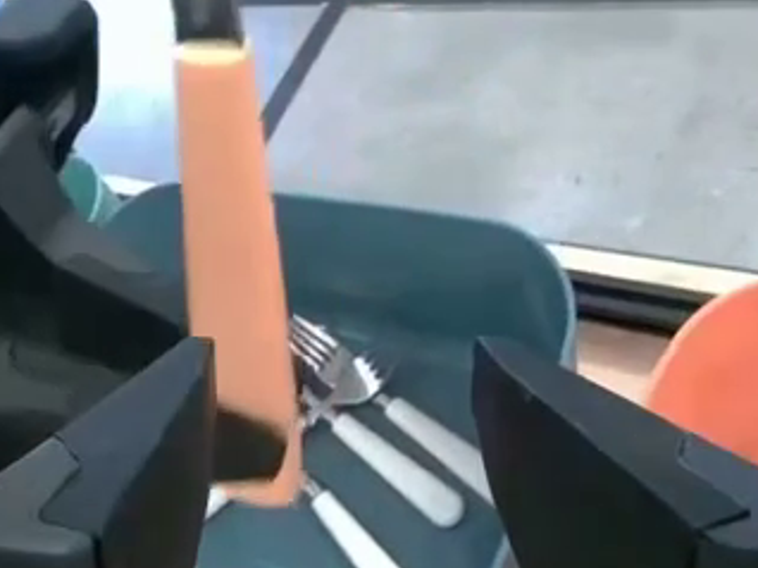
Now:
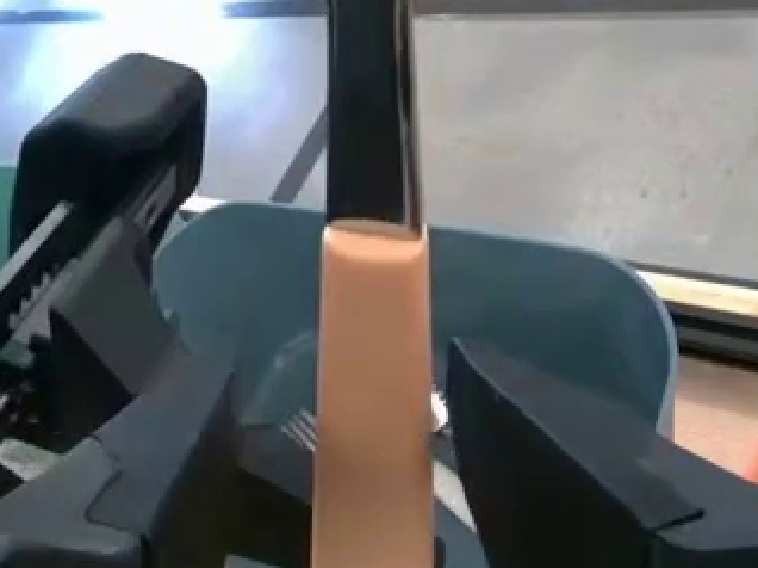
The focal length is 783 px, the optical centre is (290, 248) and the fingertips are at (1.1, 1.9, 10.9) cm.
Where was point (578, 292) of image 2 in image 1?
[492, 261]
